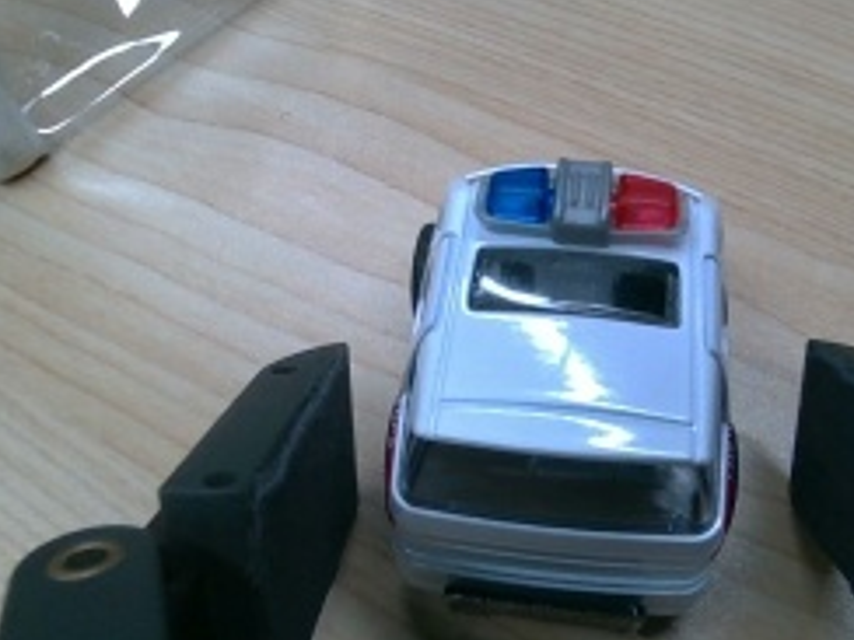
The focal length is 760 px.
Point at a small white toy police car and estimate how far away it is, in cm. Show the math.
Position in the image: (565, 396)
Edge pixels: (408, 370), (728, 409)
Apparent size = √((728 - 408)² + (409 - 370)²) = 322 px
Physical size ≈ 3.3 cm
Distance from the camera = focal length × physical size / apparent size = 760 × 3.3 / 322 = 7.8 cm
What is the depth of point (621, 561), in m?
0.076
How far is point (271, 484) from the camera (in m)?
0.064
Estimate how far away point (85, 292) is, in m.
0.123
